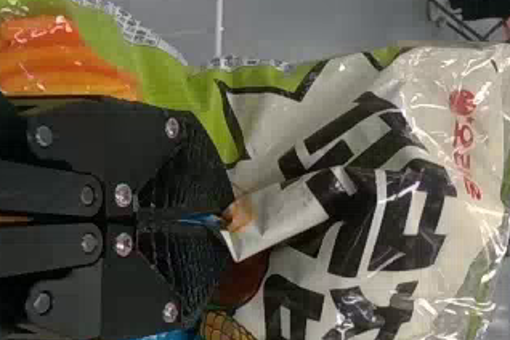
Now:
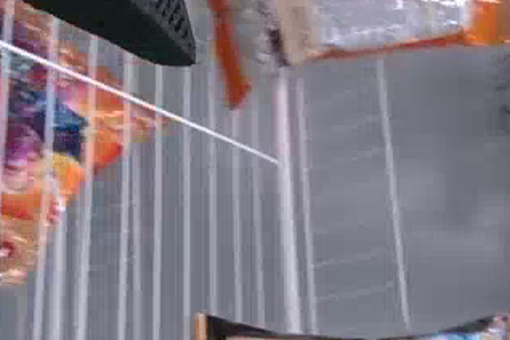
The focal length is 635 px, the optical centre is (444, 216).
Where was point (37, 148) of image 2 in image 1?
out of view
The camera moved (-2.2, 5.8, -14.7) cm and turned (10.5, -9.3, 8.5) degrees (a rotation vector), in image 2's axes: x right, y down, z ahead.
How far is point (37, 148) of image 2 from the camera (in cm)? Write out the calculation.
Match in image 1: out of view, so can't triangulate
Depth ≈ 49.1 cm
